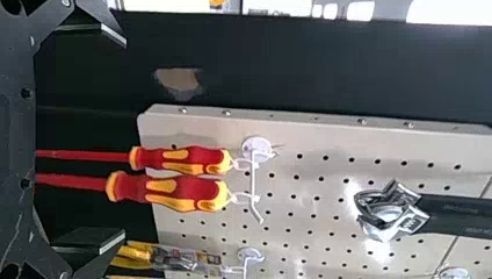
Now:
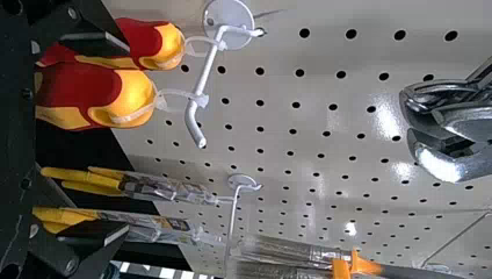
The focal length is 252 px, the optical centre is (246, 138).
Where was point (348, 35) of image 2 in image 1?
[324, 158]
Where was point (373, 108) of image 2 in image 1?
[341, 199]
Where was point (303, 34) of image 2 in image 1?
[299, 156]
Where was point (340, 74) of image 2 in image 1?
[320, 179]
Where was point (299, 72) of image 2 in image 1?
[296, 177]
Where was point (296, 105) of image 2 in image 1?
[293, 196]
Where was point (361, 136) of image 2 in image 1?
[336, 218]
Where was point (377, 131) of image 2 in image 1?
[346, 215]
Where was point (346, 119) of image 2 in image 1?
[325, 206]
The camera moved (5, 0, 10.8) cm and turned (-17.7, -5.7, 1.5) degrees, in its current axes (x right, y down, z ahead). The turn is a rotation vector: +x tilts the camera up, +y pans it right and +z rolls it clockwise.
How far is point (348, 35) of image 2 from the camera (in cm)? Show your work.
In image 1: (324, 158)
Lens distortion: small
Corrected for the turn = (324, 158) rotated by (17.7, 5.7, -1.5) degrees = (355, 76)
Disparity in y = 76 − 35 = 41 px
Pixels from centre = 76 − 138 = -62 px
Depth = (focal length × move down − pixels from centre × move ahead) / disparity = (252 × 0 − (-62) × 10.8) / 41 = (0 − (-669.6)) / 41 = 669.6 / 41 = 16.3 cm
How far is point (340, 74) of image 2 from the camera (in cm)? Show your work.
In image 1: (320, 179)
Lens distortion: small
Corrected for the turn = (320, 179) rotated by (17.7, 5.7, -1.5) degrees = (348, 98)
Disparity in y = 98 − 74 = 24 px
Pixels from centre = 98 − 138 = -40 px
Depth = (focal length × move down − pixels from centre × move ahead) / disparity = (252 × 0 − (-40) × 10.8) / 24 = (0 − (-432)) / 24 = 432 / 24 = 18.0 cm
